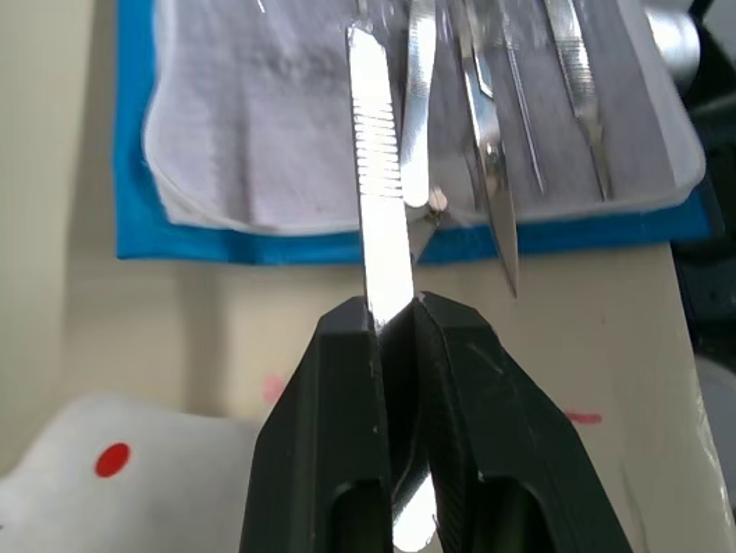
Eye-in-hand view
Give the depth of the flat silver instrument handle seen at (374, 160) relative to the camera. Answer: About 10.9 centimeters.
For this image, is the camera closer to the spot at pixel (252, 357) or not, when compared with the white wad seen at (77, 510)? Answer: No
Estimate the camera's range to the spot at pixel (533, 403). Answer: That's 6.8 centimeters.
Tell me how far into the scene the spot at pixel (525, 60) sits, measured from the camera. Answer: 17.7 centimeters.
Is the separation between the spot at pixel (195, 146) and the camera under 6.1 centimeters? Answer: No
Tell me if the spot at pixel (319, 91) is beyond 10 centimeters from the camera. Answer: Yes
